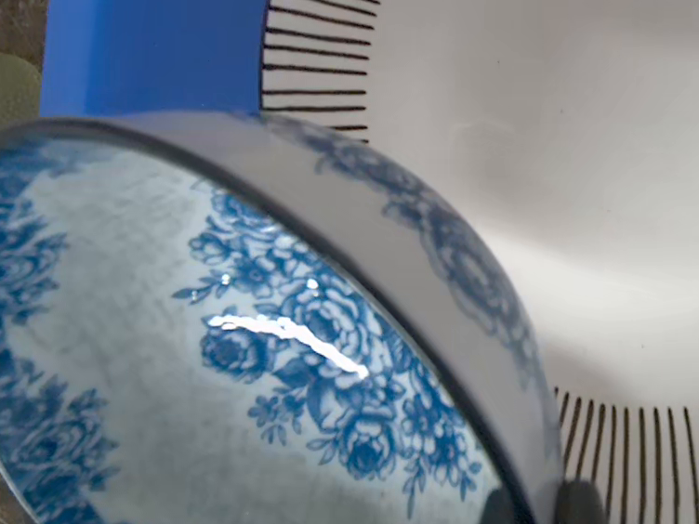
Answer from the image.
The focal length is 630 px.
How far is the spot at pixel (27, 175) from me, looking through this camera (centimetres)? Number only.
12.2
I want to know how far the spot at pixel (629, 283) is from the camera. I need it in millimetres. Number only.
167
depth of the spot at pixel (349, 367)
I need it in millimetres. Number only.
152
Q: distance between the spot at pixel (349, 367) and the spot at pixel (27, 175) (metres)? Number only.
0.070
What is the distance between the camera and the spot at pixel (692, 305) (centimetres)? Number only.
15.7
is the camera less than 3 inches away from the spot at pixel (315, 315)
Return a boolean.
false
